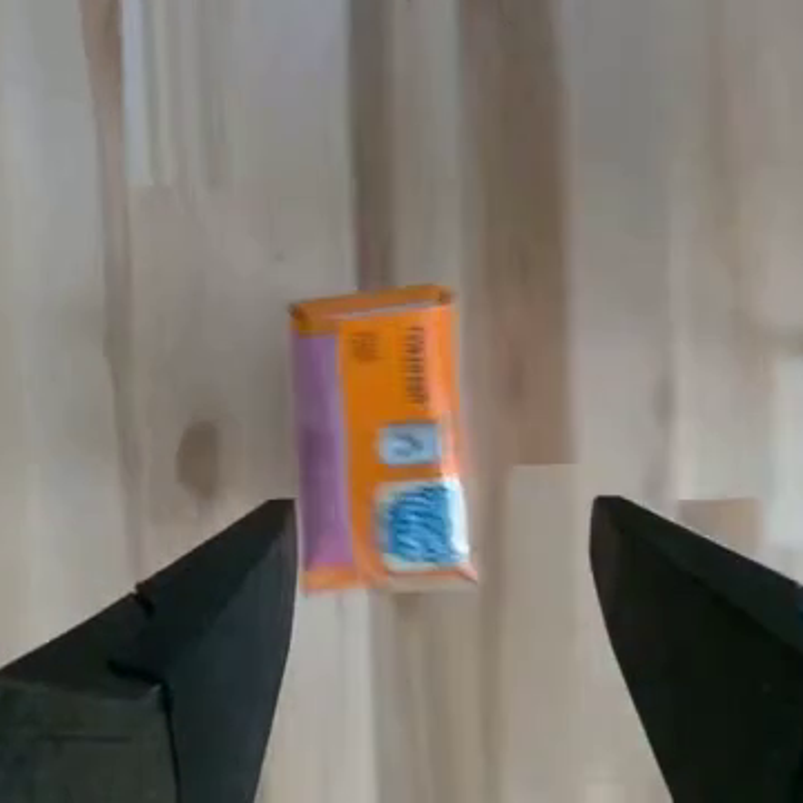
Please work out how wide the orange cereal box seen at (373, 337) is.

To fit around the orange cereal box seen at (373, 337), the fingers should spread 4 centimeters.

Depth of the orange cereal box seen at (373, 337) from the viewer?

In camera coordinates, the orange cereal box seen at (373, 337) has a depth of 17 centimeters.

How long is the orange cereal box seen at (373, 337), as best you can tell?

The physical length of the orange cereal box seen at (373, 337) comes to roughly 7 centimeters.

